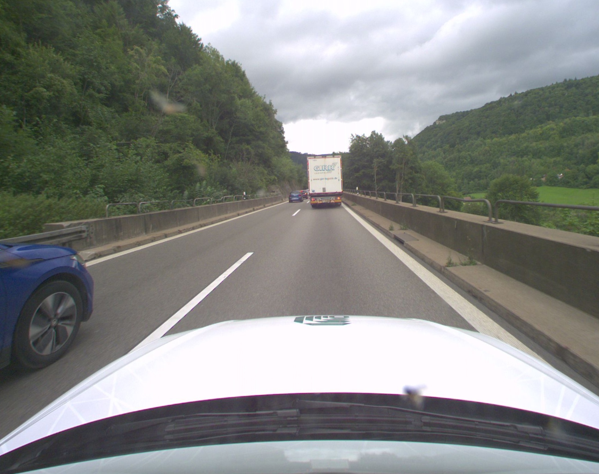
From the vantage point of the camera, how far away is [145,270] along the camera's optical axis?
686 cm

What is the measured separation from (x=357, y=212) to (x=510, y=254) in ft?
50.0

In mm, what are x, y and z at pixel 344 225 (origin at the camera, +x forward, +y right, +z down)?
(13539, 1812, -463)

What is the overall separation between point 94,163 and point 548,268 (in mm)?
19436

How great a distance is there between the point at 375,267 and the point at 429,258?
1.13 m

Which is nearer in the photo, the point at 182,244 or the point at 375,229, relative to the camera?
the point at 182,244

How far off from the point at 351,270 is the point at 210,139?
46739 millimetres

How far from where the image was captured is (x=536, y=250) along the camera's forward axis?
4.24 metres

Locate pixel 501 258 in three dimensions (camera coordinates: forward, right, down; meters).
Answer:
(5.16, 3.13, 0.33)

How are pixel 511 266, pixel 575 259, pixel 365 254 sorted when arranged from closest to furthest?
pixel 575 259 → pixel 511 266 → pixel 365 254

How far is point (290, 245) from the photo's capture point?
30.8ft

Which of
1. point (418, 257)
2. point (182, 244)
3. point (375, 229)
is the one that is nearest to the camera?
point (418, 257)

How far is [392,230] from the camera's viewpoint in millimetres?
10606

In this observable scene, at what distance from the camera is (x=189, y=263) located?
741 cm

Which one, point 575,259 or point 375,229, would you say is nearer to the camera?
point 575,259

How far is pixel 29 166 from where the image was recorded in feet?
39.2

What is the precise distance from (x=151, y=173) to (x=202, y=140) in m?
24.6

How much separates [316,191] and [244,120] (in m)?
30.7

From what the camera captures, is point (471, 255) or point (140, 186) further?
point (140, 186)

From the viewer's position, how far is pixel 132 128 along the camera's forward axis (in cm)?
2976

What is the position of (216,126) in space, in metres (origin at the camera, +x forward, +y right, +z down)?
(50.32, -12.60, -16.64)

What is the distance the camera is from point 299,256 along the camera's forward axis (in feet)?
25.8

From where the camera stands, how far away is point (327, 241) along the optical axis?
9.81 metres
